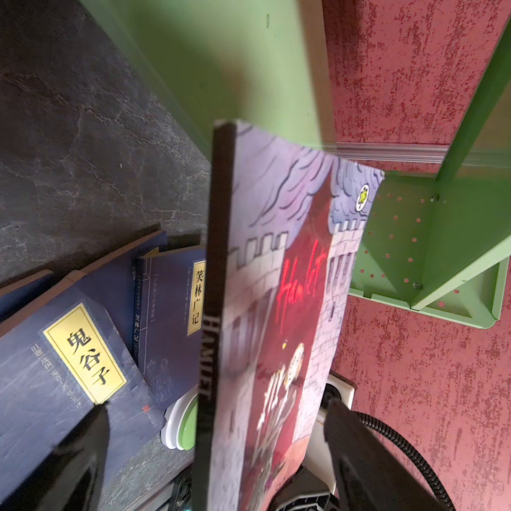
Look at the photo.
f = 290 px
If the wrist camera rolled 180 degrees about its lens axis, on which side of the yellow label seen at (x=74, y=337) would the book seen at (x=171, y=272) appear, right or left? -> left
Looking at this photo, which side of the book seen at (x=171, y=272) holds the yellow label seen at (x=74, y=337), right or left? -> left
